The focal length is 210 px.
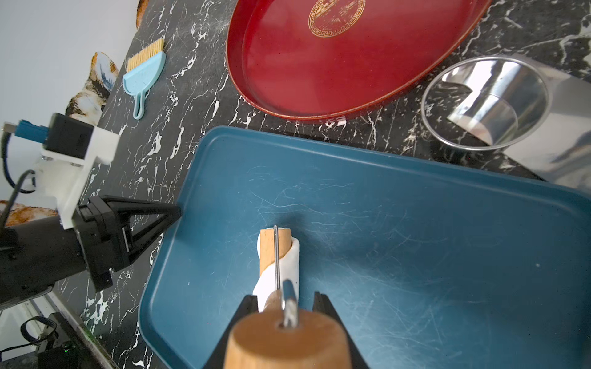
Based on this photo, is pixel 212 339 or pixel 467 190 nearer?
pixel 467 190

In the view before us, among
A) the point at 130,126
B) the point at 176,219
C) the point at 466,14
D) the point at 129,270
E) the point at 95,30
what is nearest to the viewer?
the point at 466,14

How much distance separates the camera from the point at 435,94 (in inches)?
7.56

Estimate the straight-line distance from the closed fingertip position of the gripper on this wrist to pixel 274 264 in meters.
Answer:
0.068

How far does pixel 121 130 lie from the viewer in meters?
0.401

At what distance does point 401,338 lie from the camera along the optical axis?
0.158 m

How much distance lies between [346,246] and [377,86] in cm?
15.4

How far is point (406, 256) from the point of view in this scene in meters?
0.169

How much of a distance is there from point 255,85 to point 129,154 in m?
0.268

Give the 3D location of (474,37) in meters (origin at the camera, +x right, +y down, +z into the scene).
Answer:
(0.173, -0.128, 0.189)

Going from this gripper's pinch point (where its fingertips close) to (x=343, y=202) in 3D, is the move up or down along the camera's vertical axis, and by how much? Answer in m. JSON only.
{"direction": "up", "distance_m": 0.037}

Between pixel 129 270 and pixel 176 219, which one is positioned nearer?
pixel 176 219

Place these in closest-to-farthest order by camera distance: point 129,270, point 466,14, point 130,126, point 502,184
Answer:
1. point 502,184
2. point 466,14
3. point 129,270
4. point 130,126

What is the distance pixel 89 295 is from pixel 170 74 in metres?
0.370

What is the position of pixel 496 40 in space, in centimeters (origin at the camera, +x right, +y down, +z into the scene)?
(18.5, -12.0, 18.2)

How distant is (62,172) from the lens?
0.194 m

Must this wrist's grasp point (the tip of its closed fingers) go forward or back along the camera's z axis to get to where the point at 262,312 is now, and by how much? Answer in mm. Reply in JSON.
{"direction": "back", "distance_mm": 20}

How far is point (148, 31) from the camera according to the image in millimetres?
445

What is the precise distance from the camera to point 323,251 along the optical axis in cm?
19.7

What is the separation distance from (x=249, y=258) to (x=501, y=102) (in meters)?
0.263

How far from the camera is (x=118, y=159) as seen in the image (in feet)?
1.259

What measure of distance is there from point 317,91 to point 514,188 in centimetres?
19.1

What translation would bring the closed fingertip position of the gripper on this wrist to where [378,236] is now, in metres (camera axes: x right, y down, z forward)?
(0.080, -0.010, 0.086)

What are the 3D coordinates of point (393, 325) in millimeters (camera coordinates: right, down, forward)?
(84, 102, 162)

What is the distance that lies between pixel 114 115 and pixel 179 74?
0.603ft

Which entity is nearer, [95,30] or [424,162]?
[424,162]

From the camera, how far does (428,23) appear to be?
205mm
